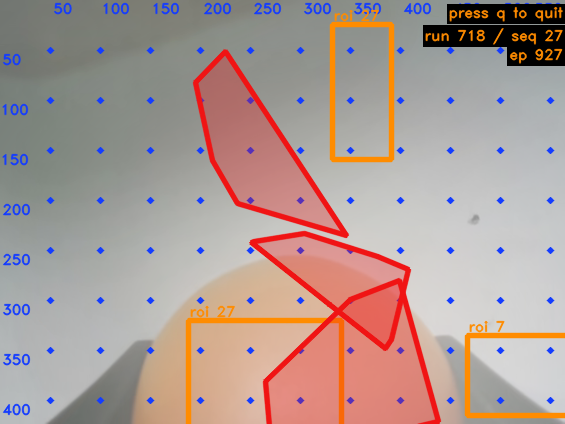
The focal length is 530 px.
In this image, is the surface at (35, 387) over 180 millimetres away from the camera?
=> no
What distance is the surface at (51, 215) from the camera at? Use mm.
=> around 122 millimetres
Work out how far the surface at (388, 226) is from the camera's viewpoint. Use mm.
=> around 128 millimetres
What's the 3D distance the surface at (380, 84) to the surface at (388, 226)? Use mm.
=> around 33 millimetres
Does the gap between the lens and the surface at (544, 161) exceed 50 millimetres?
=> yes
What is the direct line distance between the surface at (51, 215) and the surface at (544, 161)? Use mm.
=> around 115 millimetres
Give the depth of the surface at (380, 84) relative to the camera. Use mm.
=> around 122 millimetres
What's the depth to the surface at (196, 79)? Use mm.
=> around 119 millimetres
